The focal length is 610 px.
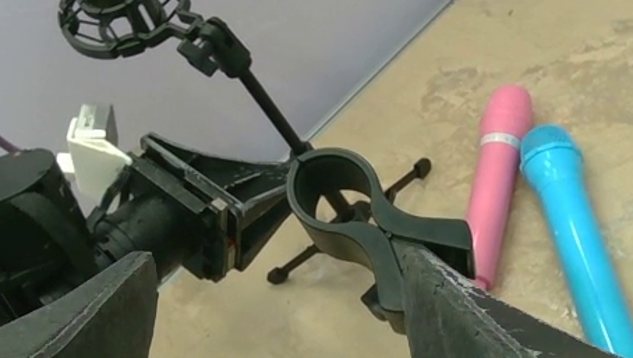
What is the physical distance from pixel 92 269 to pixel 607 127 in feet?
1.470

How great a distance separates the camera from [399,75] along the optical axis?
2.397ft

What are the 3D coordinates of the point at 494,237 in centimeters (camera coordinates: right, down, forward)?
(14.5, 4.8, 50.4)

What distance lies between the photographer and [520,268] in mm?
498

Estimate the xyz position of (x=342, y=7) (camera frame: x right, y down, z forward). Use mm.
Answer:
(31, -214, 763)

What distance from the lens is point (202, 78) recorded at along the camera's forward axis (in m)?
0.693

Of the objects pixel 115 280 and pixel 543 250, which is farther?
pixel 543 250

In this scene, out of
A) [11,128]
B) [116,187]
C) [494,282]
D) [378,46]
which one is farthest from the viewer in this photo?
[378,46]

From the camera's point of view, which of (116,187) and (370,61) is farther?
(370,61)

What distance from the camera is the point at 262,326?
0.578 metres

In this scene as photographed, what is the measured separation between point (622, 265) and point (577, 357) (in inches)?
16.85

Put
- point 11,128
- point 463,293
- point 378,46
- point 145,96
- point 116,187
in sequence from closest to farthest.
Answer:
point 463,293 → point 116,187 → point 11,128 → point 145,96 → point 378,46

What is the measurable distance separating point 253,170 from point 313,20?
36.0 cm

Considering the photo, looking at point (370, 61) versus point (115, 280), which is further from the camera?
point (370, 61)

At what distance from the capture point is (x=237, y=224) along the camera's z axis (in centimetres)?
38.9

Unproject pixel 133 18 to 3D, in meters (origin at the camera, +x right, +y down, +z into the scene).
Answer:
(-0.129, -0.112, 0.418)

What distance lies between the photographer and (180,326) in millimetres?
627

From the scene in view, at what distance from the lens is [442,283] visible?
0.394 ft

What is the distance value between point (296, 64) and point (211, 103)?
0.398ft

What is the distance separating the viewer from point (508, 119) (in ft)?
1.813

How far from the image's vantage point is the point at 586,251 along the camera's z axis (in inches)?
17.58

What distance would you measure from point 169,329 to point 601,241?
423 mm

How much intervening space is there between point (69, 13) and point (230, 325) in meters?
0.331
